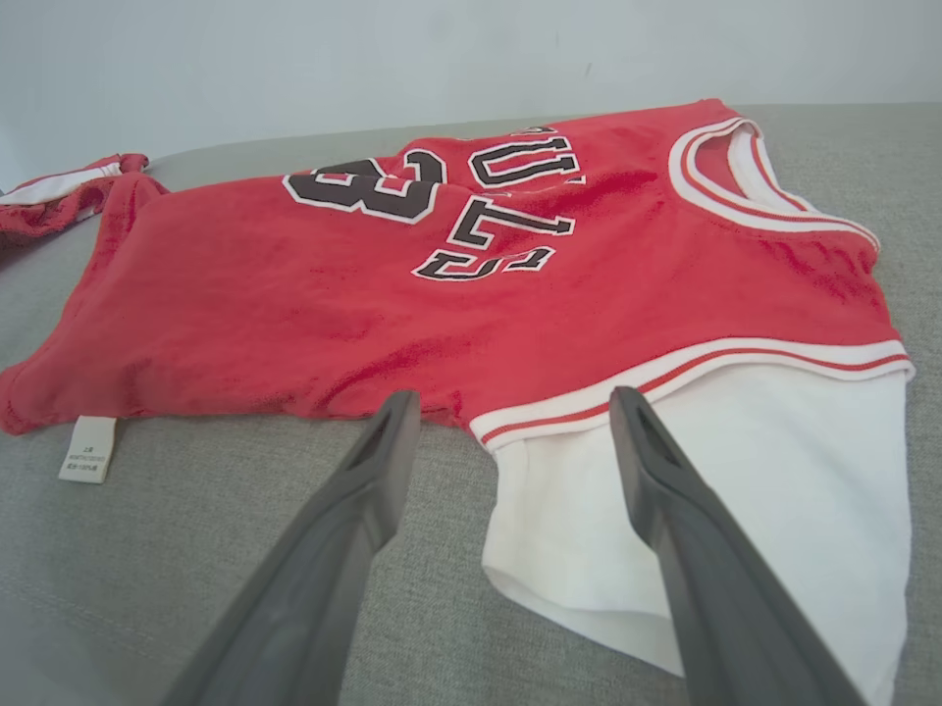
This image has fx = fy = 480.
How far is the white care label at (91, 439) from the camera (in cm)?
23.3
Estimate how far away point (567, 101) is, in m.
0.59
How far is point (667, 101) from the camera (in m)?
0.56
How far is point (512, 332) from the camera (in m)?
0.22
